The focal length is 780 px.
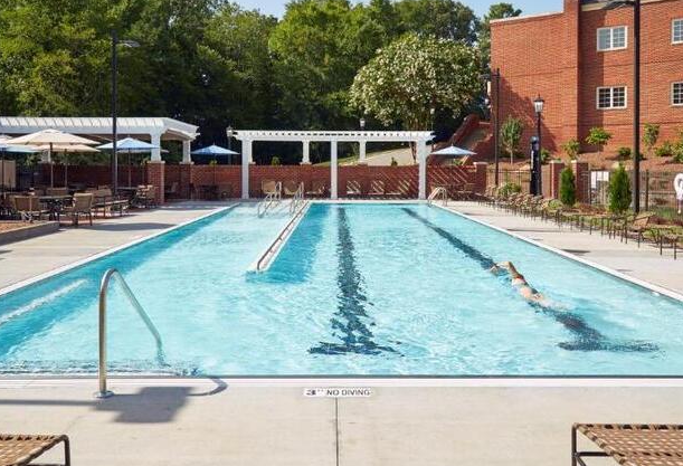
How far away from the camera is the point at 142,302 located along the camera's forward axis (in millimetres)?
11017

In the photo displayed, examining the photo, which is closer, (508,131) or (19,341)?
(19,341)

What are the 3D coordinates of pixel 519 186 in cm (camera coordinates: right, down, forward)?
(780, -206, 3417)

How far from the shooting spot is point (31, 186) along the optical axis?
1297 inches

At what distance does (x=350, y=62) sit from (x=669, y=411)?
5763cm

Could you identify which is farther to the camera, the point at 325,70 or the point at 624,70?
the point at 325,70

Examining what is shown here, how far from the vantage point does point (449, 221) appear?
2485 cm

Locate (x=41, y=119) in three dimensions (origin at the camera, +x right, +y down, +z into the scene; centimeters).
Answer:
(-1239, -472, 3213)

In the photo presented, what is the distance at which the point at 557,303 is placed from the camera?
35.5ft

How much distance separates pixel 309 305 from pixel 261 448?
634 centimetres

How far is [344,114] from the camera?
58889 millimetres

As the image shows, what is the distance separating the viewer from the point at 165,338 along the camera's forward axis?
8929 mm

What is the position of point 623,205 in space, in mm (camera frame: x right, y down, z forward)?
(7792, -775, 21568)

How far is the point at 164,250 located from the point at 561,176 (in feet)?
48.9

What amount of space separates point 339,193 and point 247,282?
2672 cm

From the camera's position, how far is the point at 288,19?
224ft

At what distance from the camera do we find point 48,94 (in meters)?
44.8

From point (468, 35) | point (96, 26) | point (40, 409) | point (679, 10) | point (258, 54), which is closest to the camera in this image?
point (40, 409)

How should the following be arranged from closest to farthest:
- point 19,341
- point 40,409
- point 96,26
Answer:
1. point 40,409
2. point 19,341
3. point 96,26

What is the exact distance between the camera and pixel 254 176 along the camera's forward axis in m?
38.8

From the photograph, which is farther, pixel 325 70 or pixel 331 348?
pixel 325 70

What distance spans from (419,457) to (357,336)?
460cm

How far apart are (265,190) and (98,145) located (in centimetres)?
781
